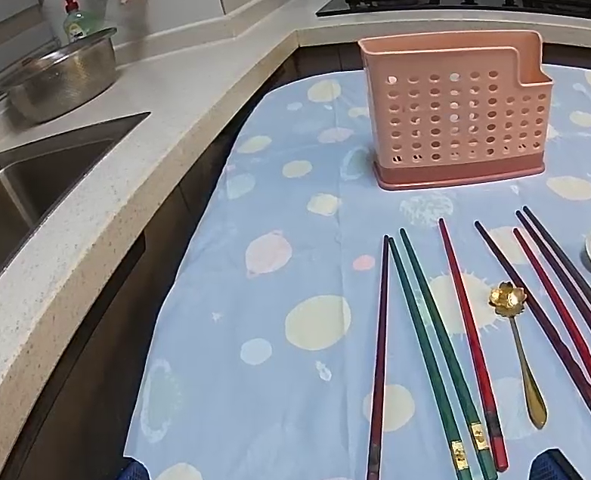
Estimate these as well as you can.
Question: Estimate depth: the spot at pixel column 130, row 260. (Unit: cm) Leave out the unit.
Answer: 45

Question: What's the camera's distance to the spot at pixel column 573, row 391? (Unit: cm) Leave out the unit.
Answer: 25

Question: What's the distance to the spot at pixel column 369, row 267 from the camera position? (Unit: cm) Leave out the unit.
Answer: 39

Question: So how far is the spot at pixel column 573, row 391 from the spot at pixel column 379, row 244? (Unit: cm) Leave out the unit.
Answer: 21

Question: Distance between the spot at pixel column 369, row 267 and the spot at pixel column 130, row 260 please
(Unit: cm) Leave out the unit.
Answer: 24

